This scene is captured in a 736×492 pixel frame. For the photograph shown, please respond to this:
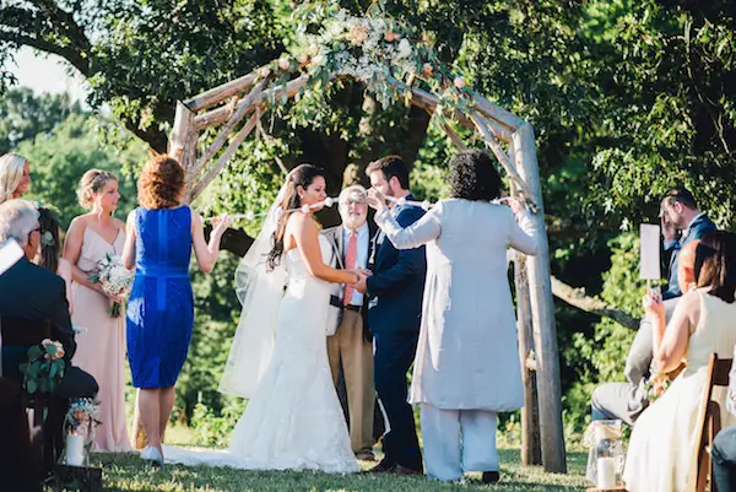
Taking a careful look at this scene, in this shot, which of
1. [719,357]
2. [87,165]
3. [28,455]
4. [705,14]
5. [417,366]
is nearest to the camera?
[28,455]

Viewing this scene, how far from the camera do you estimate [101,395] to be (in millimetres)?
8781

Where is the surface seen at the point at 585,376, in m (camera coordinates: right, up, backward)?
(3.78, -2.26, -21.02)

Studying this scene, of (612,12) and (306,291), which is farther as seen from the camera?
(612,12)

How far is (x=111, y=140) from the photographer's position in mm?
14898

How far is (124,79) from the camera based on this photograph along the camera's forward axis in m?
12.2

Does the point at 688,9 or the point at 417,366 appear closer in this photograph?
the point at 417,366

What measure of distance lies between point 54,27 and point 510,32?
15.8 feet

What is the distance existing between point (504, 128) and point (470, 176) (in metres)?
1.75

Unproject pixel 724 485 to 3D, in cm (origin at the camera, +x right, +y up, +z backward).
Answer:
(156, -105, -530)

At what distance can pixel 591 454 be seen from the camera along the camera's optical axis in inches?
259

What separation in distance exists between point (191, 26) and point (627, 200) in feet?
15.6

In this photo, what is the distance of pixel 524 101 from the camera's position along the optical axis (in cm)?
1230

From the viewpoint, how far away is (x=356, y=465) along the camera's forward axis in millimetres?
7789

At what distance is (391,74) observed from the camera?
8734 millimetres

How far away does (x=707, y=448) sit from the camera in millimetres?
5777

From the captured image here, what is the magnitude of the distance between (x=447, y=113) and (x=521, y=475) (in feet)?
9.08

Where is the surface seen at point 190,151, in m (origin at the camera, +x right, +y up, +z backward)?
(-1.31, 0.70, -8.94)

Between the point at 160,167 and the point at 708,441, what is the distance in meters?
3.55

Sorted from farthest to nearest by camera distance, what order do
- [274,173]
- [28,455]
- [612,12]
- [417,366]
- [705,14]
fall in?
[612,12] → [274,173] → [705,14] → [417,366] → [28,455]

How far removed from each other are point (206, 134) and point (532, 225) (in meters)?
5.23

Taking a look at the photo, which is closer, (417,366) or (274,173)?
(417,366)

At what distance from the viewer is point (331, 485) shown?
6.84m
